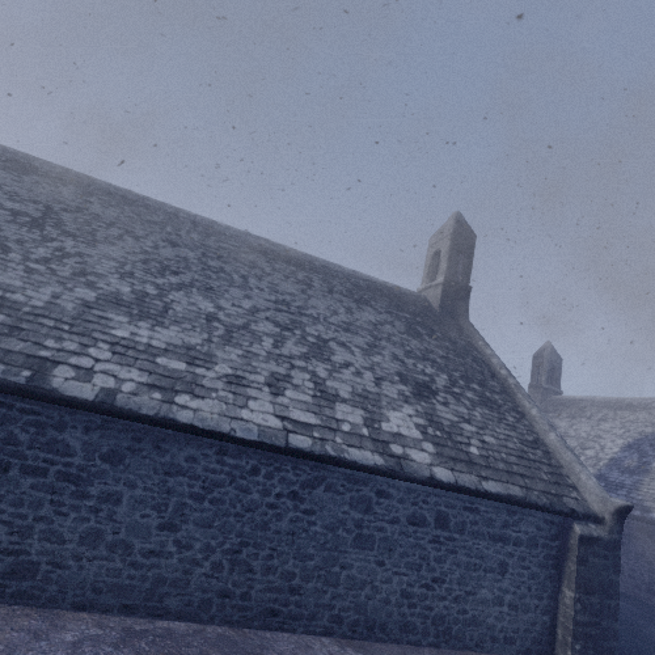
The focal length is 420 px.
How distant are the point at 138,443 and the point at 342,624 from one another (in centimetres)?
469

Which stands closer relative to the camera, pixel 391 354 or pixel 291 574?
pixel 291 574

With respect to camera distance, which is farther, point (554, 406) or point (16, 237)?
point (554, 406)

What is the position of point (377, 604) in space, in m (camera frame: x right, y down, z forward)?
(0.90, 4.94, 7.73)

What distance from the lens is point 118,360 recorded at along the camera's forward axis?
733cm

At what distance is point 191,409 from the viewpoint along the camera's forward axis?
7138 mm

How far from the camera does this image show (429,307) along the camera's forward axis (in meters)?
15.8

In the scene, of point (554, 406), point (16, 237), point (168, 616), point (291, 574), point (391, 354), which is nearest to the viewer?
point (168, 616)

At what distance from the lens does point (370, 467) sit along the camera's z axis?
7.84 meters

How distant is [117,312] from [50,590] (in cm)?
464

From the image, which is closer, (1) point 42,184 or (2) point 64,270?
(2) point 64,270

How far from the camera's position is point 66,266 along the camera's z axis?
881 cm

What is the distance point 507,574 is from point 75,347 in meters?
9.34

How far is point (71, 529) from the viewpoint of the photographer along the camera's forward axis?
248 inches

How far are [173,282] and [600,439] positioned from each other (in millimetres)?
23302

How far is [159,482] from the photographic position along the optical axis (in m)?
6.78

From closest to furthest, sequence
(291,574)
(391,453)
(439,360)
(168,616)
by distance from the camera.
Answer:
(168,616) < (291,574) < (391,453) < (439,360)

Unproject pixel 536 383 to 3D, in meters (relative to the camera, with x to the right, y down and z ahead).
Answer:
(15.30, 4.03, 31.21)

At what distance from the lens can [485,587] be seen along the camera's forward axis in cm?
852

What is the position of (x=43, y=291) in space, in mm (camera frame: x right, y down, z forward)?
(-5451, -699, 7930)

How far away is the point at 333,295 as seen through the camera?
13.1 m

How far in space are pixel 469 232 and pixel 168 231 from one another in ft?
37.7

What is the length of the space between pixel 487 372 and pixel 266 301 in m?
7.24
